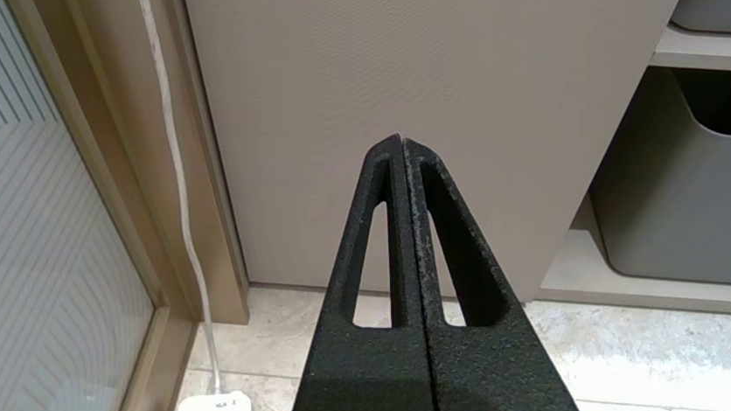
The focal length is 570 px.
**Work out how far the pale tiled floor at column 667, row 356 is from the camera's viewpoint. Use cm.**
Around 81.9 cm.

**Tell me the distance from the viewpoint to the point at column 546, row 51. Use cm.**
Around 50.6 cm.

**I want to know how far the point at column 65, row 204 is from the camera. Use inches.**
Around 19.4 in.

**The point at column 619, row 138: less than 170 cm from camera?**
Yes.

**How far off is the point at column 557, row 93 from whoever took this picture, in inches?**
Around 21.4 in.

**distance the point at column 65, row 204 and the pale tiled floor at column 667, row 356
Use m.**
Around 0.792 m.

